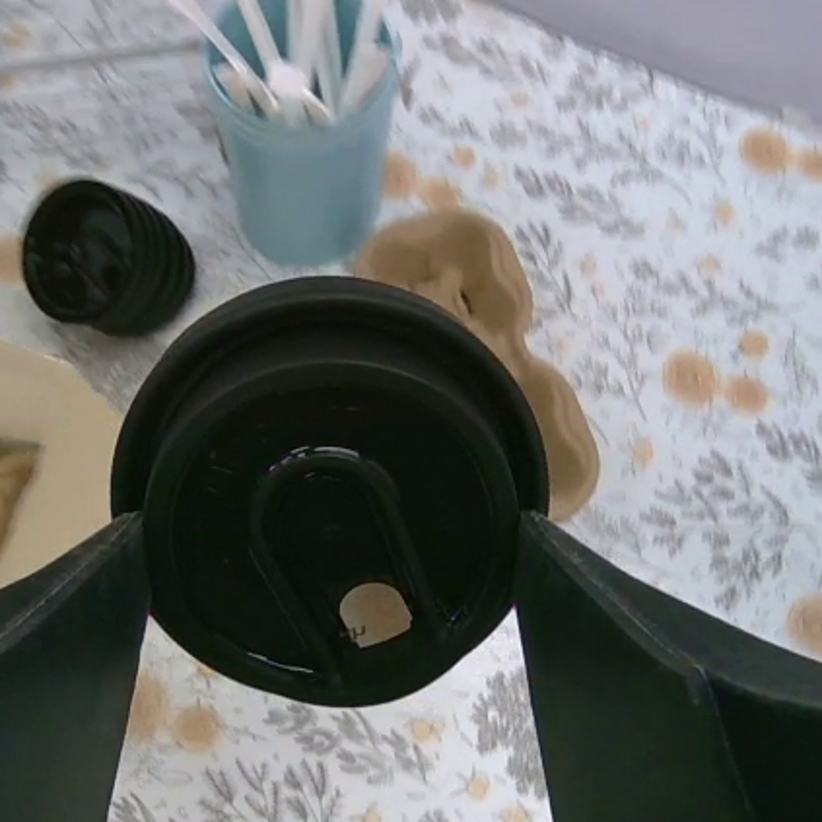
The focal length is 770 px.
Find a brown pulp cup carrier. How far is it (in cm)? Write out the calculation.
Pixel: (449, 257)
Opposite edges: (405, 220), (599, 463)
Span in pixels = √((599 - 405)² + (463 - 220)²) = 311 px
Real span ≈ 19.7 cm
Depth = focal length × real span / span in pixels = 770 × 19.7 / 311 = 48.8 cm
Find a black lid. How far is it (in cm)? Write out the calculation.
Pixel: (325, 444)
Opposite edges: (255, 686), (398, 290)
Span in pixels = √((398 - 255)² + (686 - 290)²) = 421 px
Real span ≈ 8.2 cm
Depth = focal length × real span / span in pixels = 770 × 8.2 / 421 = 15.0 cm
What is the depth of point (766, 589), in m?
0.499
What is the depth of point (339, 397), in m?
0.135
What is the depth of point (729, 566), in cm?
50.2
